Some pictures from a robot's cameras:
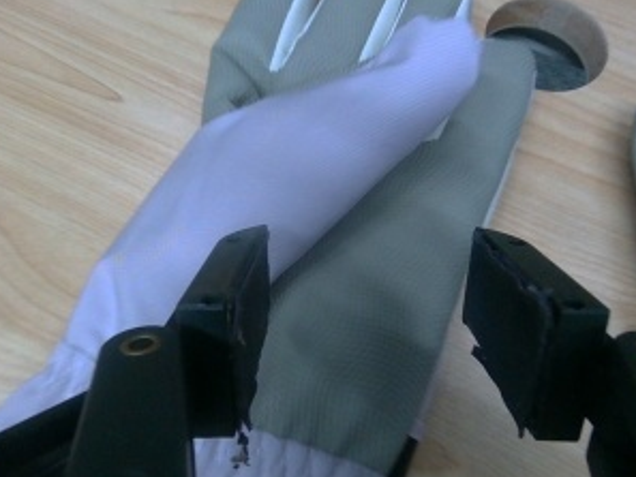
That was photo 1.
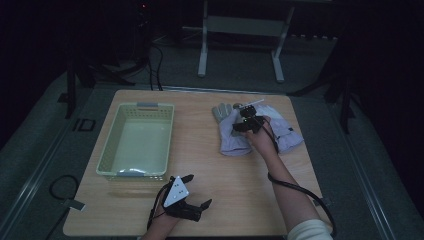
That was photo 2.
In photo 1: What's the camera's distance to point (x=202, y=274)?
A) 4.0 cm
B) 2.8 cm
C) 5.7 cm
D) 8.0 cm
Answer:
D
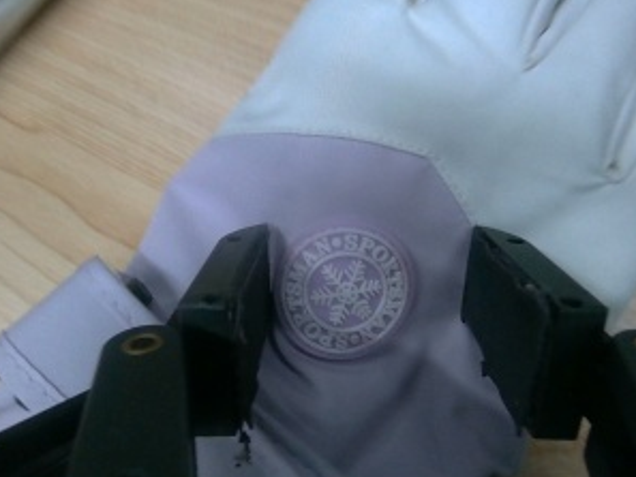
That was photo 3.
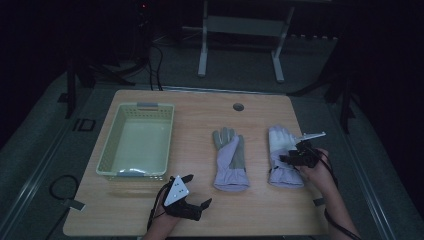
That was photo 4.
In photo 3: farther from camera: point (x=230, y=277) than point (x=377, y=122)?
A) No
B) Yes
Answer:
A
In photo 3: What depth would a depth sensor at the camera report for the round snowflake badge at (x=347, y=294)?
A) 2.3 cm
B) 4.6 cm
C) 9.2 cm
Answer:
C
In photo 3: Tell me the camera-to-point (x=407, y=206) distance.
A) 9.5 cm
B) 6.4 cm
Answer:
A
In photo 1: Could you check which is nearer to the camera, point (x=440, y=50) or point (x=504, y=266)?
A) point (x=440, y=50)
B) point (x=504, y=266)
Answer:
B
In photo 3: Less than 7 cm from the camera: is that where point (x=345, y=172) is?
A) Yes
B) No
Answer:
B
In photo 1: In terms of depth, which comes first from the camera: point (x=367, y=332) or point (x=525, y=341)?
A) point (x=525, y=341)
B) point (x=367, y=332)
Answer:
A
